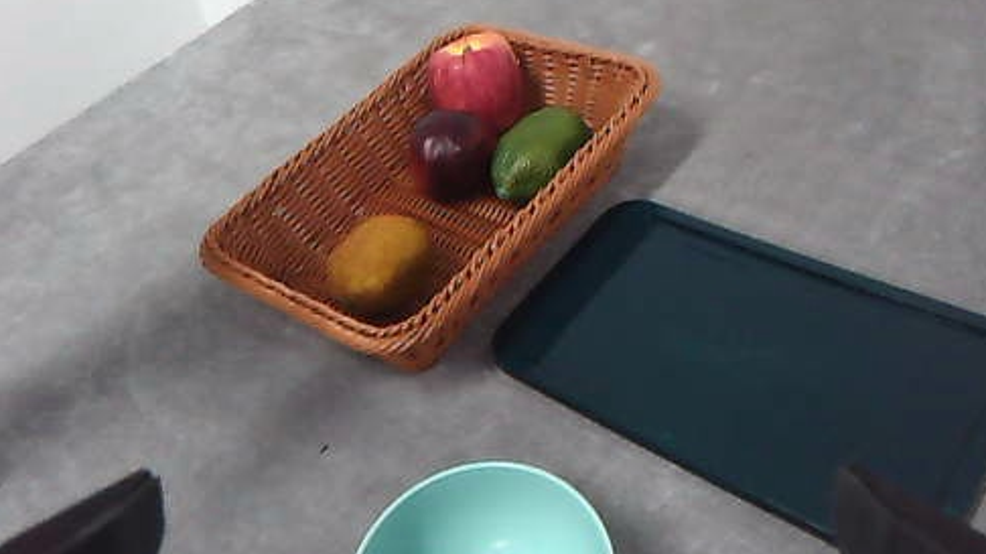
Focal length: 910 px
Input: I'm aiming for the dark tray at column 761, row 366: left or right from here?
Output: I'm going with right.
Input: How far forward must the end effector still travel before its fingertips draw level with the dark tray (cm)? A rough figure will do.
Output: Around 35 cm forward.
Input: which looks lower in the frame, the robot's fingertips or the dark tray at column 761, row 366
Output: The robot's fingertips are lower in the frame.
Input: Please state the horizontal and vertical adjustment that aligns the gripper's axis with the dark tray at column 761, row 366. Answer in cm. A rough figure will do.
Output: It's 15 cm right and 16 cm down in the gripper's frame.
